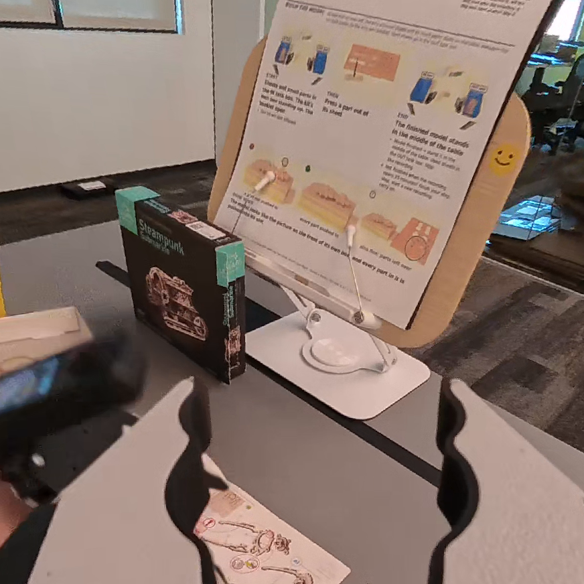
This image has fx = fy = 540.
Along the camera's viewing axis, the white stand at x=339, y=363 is 69 cm out.
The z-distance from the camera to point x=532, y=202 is 358 cm.
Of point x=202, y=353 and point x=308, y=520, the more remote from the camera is point x=202, y=353.
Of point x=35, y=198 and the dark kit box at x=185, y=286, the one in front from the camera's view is the dark kit box at x=185, y=286.
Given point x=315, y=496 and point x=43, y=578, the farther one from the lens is point x=315, y=496.
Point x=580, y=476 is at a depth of 54 cm.
